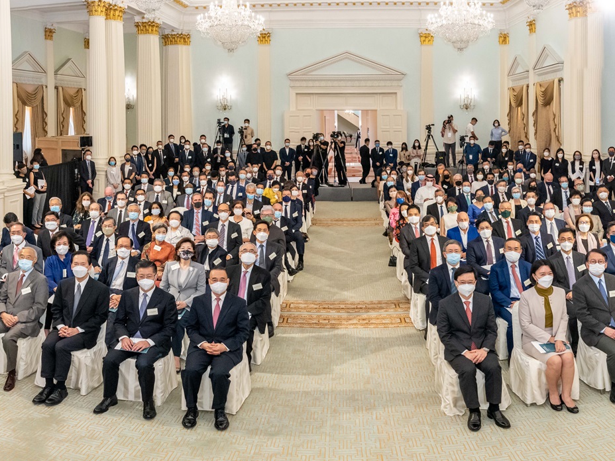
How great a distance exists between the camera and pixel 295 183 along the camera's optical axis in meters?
16.5

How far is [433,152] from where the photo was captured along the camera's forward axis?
23.2 meters

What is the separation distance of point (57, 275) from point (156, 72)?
13.6 m

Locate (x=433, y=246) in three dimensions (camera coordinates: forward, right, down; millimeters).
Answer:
(8594, 1615, 199)

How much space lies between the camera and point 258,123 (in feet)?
77.2

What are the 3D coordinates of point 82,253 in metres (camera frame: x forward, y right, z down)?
(6.77, -2.18, 0.22)

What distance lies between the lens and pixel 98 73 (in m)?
16.7

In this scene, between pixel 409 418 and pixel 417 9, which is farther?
pixel 417 9

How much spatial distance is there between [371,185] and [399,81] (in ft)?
15.5

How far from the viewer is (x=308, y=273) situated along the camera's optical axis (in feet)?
37.8

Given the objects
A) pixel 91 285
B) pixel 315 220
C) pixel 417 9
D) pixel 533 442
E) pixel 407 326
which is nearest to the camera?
pixel 533 442

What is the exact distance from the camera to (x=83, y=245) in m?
9.91

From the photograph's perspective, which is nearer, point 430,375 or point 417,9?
point 430,375

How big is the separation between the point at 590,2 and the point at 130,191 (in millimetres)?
11512

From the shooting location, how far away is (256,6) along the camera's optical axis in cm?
2303

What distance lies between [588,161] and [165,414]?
13.4 metres

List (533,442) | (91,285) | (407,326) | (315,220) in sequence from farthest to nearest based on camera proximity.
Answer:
1. (315,220)
2. (407,326)
3. (91,285)
4. (533,442)

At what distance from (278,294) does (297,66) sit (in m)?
15.7

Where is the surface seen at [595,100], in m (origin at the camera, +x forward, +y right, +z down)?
(16.19, 7.07, -3.20)

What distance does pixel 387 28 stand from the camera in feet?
75.5

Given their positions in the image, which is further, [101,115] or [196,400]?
[101,115]

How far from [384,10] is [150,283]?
18705 millimetres

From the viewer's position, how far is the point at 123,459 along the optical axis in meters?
5.29
